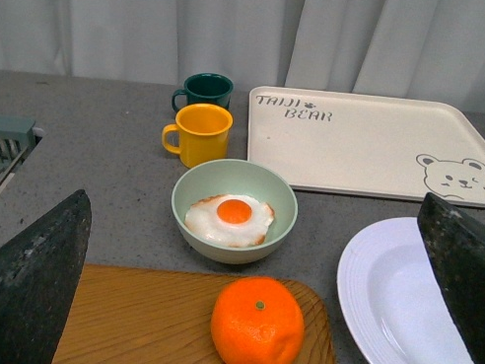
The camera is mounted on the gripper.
<question>What planar nudge makes the fingers point straight at the plate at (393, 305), in inches? Roughly is fine. Write numbers in words.</question>
<answer>right by seven inches / down by eleven inches</answer>
<question>What's the left-right and up-down distance between where the gripper is pointing and the orange, in inches? Roughly is fine. Write numbers in words.</question>
<answer>right by one inch / down by eight inches</answer>
<question>From the fingertips, how far forward (along the gripper axis) is the plate, in inches? Roughly is fine. Write numbers in words.</question>
<answer>seven inches</answer>
